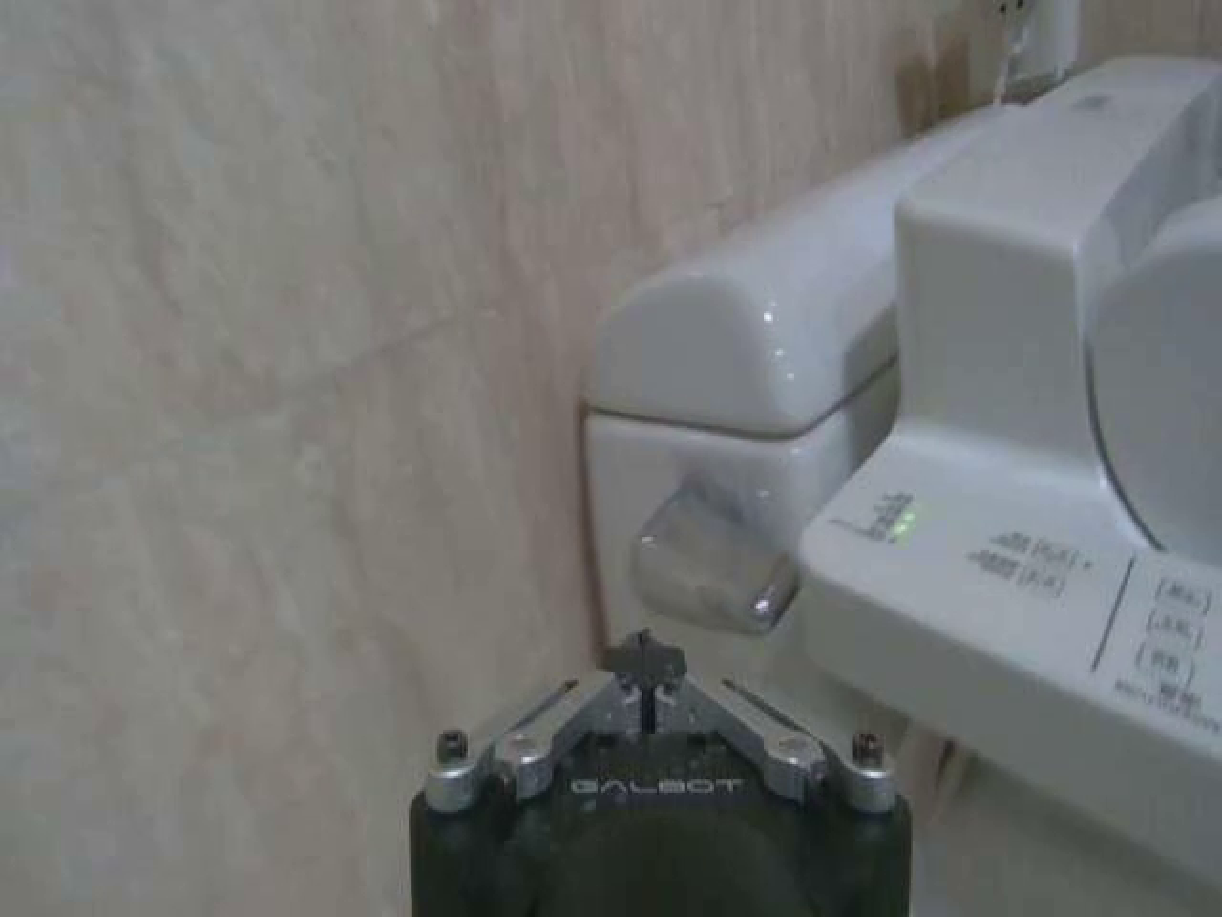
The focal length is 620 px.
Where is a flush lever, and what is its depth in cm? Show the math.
Position in the image: (707, 572)
Edges: (653, 515), (766, 629)
Apparent span = √((766 - 653)² + (629 - 515)²) = 161 px
Actual span ≈ 7.6 cm
Depth = focal length × actual span / apparent span = 620 × 7.6 / 161 = 29.3 cm
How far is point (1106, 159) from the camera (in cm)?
26.1
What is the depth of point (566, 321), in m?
0.397
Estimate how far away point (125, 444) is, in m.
0.242
